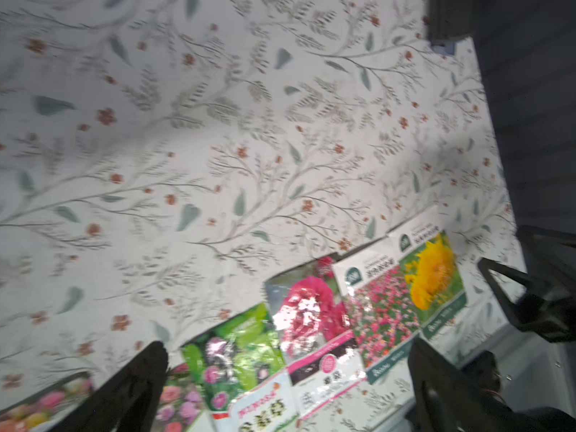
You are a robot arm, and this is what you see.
[request] How far does the camera sit from point (388,361)?
[reply] Point (388,361) sits about 0.362 m away.
[request] How much distance separates the camera from point (266,391)?
[reply] 0.297 m.
[request] How far back from the lens is point (79,326)?
[reply] It's about 0.235 m away.
[request] How far apart are point (79,326) and point (388,361) in real space, point to point?
[reply] Best guess: 0.390 m.
[request] Estimate, in the real 3D scene, the distance from point (266,391) to point (328,116).
[reply] About 0.345 m.
[request] Verify: point (201,263) has smaller depth from the camera than point (328,116). Answer yes or no.
[reply] Yes.
[request] camera to point (286,163) distance pls
[reply] About 0.315 m from the camera.
[request] If you stretched a string from point (201,263) straight to point (286,163), how long would it be?
[reply] Close to 0.156 m.
